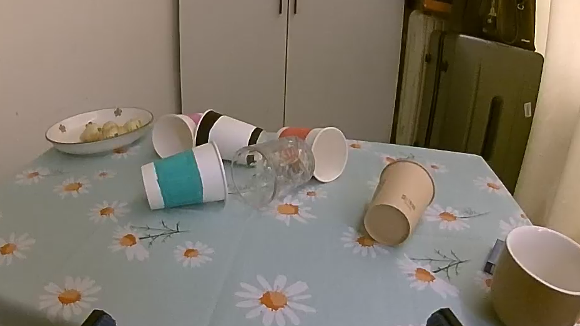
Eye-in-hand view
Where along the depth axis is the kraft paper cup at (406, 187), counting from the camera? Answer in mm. 388 mm.
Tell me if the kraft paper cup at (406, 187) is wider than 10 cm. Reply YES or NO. NO.
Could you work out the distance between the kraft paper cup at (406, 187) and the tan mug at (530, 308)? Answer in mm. 187 mm.
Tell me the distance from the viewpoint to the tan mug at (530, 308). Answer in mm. 242 mm.
